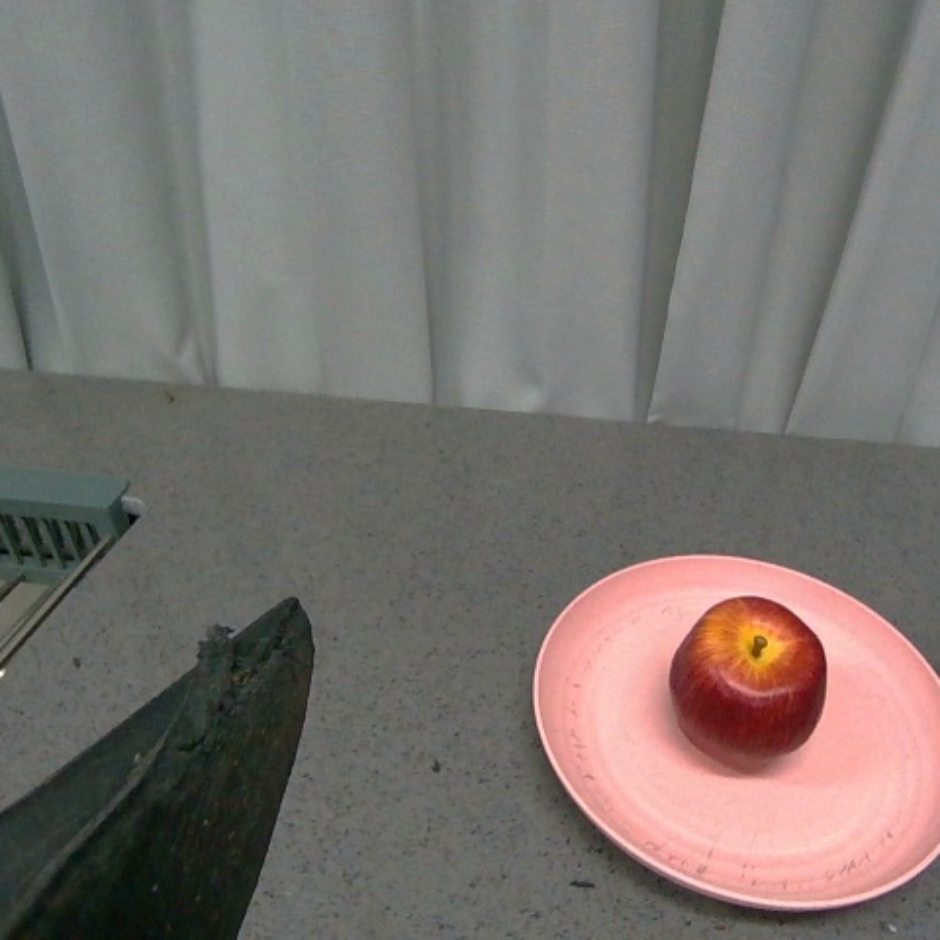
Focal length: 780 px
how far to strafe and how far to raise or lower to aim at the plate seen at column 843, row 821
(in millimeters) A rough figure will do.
right 133 mm, then down 274 mm

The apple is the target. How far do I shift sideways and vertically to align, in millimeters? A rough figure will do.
right 85 mm, then down 201 mm

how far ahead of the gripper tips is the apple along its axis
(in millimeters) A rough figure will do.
207 mm

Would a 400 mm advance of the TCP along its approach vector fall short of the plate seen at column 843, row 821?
no

